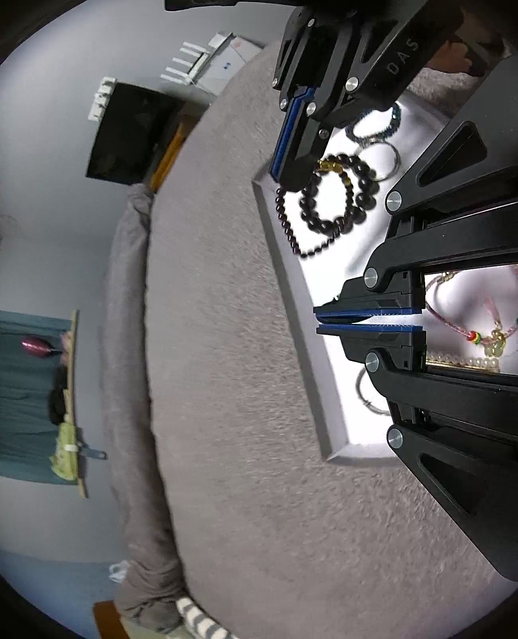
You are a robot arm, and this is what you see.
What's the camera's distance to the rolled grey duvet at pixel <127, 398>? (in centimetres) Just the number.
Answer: 57.5
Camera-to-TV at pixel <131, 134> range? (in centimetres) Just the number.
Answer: 98.9
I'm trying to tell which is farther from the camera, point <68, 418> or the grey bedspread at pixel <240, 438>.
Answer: point <68, 418>
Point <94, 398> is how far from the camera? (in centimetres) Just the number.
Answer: 158.7
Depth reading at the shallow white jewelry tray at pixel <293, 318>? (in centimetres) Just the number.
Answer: 19.7
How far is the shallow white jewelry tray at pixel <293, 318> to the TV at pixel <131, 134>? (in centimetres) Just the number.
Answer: 156.3
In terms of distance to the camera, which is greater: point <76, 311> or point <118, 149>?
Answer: point <76, 311>
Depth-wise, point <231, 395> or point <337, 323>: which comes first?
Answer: point <337, 323>
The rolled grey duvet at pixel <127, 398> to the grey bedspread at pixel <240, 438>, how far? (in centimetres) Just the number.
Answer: 45.2
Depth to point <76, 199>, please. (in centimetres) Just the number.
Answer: 141.5
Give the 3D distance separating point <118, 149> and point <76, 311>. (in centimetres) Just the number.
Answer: 142.4
